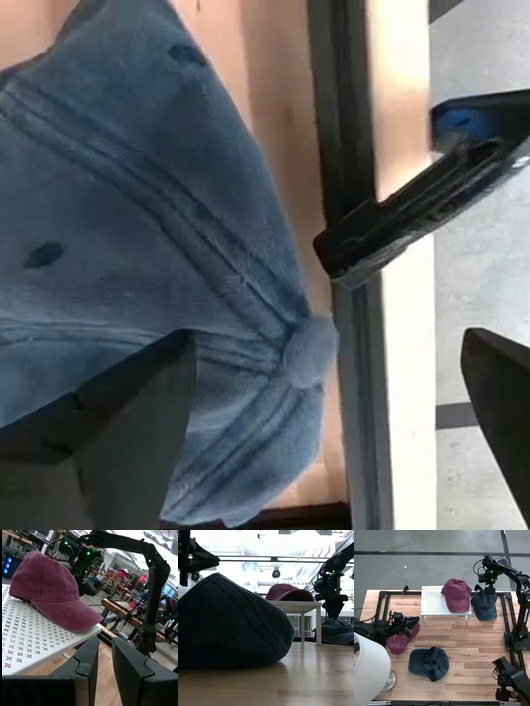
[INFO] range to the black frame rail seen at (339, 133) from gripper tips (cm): 9.0
